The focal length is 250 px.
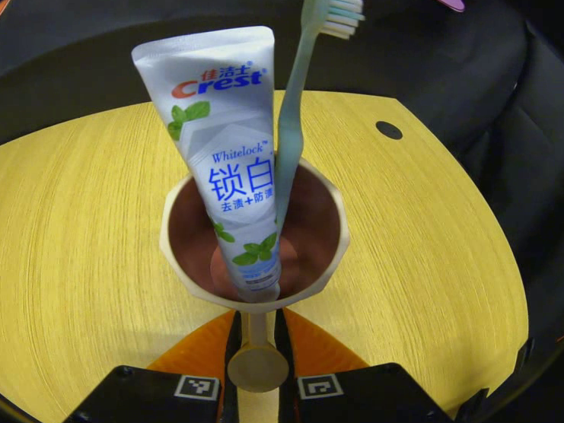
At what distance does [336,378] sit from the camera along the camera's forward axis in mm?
71

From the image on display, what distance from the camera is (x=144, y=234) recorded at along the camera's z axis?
20.5 centimetres

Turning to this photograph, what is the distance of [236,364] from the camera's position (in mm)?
86

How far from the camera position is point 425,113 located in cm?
47.3

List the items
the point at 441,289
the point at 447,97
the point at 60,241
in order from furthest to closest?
the point at 447,97 > the point at 441,289 > the point at 60,241

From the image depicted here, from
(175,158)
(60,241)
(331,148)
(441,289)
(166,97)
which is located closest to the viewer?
(166,97)

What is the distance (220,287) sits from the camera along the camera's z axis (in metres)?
0.14

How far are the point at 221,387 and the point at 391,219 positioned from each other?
25.3 cm

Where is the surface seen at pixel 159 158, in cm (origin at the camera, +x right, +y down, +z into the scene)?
(-14.8, -7.4, 26.3)

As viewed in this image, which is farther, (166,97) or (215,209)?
(215,209)

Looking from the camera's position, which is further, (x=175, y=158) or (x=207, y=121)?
(x=175, y=158)

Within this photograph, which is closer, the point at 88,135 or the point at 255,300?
the point at 255,300

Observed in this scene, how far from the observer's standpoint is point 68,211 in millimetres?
198

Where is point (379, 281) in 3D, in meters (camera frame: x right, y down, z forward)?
(0.096, 0.077, 0.216)

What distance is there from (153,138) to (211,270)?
24.7 centimetres

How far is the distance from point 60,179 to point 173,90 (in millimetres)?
301

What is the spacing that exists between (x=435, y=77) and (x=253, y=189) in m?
0.54

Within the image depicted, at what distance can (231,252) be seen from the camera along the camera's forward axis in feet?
0.34

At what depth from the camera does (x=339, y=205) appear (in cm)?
10.7

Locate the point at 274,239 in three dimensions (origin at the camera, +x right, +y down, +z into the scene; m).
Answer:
(-0.003, 0.014, 0.108)

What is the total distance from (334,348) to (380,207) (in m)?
0.21

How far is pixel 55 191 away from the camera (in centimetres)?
20.8

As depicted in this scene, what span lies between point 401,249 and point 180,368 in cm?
24.0
